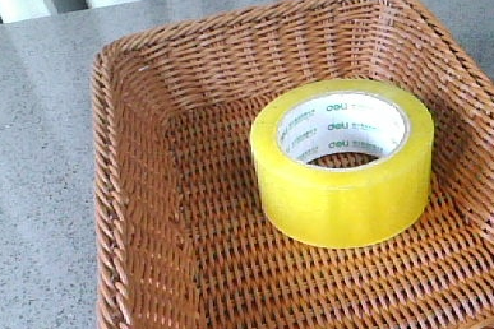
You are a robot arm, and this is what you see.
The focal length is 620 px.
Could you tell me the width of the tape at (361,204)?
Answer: The estimated width of the tape at (361,204) is 10.2 centimetres.
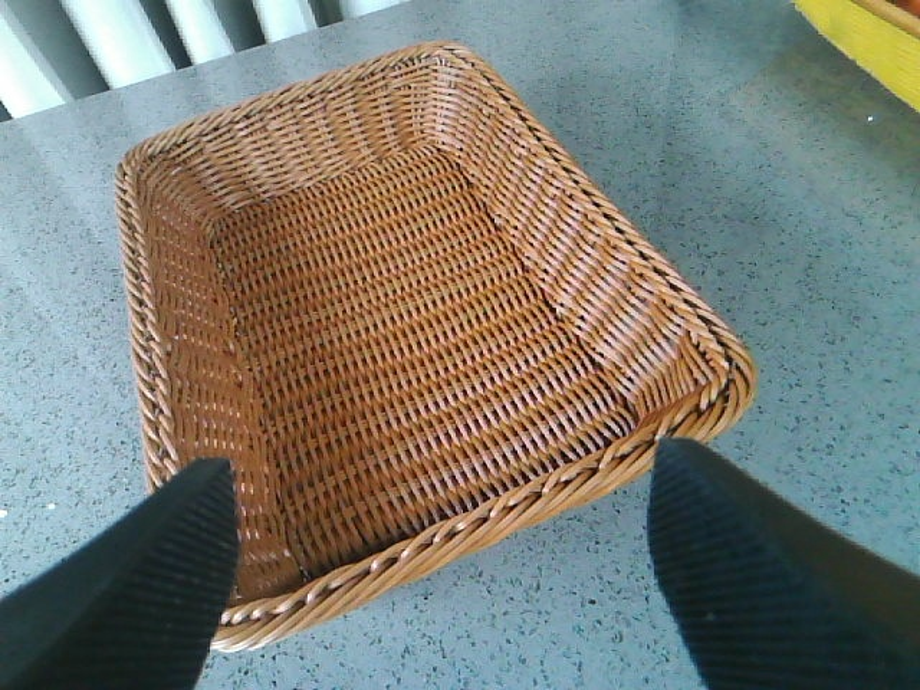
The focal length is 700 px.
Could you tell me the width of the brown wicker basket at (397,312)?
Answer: The estimated width of the brown wicker basket at (397,312) is 23.8 centimetres.
